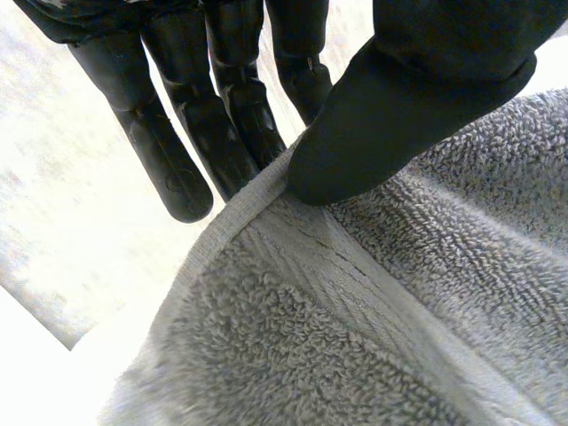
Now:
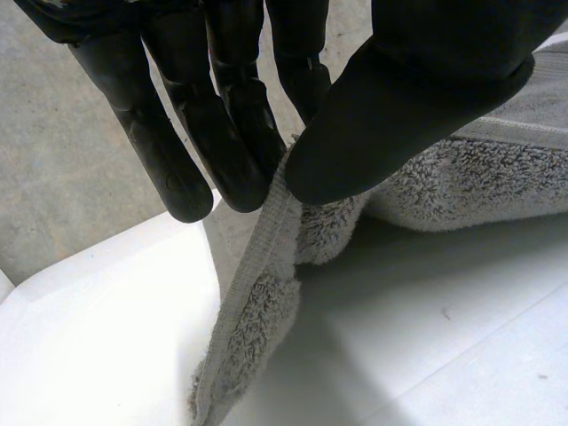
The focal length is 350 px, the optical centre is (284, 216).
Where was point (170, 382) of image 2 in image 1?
out of view
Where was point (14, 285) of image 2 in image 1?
[69, 349]
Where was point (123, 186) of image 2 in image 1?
[158, 244]
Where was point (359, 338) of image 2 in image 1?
out of view
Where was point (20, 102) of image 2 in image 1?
[55, 181]
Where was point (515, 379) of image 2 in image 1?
out of view
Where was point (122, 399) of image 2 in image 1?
out of view
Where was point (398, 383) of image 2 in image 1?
out of view
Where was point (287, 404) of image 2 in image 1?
out of view
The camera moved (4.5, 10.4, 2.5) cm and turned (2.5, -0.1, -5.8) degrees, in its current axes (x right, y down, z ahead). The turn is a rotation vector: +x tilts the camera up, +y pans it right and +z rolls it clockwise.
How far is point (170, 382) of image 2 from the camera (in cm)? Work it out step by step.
Match in image 1: out of view, so can't triangulate
Depth by eye ≈ 22.3 cm
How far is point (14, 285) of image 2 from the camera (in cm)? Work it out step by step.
Match in image 1: (69, 349)
Lens distortion: small
With the camera's turn undone = (69, 349) rotated by (-2.5, 0.1, 5.8) degrees = (53, 344)
Shift in y = 344 - 285 = 59 px
Pixels from centre = 344 - 216 = 128 px
Depth = (focal length · move down - pixels from centre · move ahead) / shift = (350 · 10.4 - 128 · 2.5) / 59 = (3640 - 320) / 59 = 3320 / 59 = 56.3 cm
